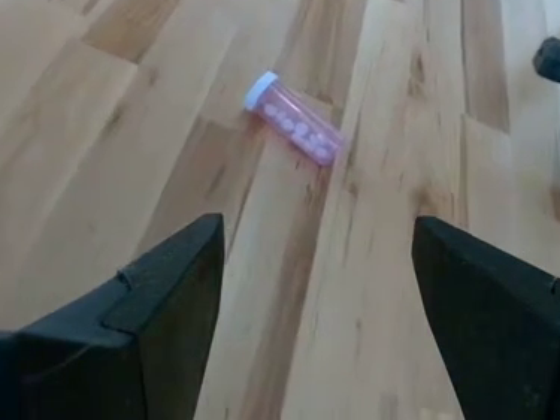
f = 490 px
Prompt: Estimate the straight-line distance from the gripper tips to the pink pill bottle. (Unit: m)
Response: 0.190 m

